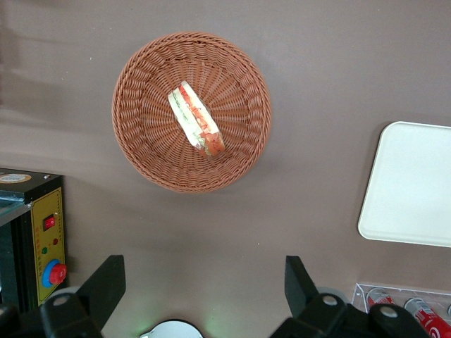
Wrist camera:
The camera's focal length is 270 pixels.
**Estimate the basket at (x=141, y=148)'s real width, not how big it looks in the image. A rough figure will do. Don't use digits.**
two hundred ninety-one millimetres

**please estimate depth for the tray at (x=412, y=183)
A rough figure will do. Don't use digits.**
five hundred eighty-six millimetres

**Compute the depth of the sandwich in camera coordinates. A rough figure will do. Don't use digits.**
four hundred fifty-one millimetres

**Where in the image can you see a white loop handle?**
no white loop handle visible

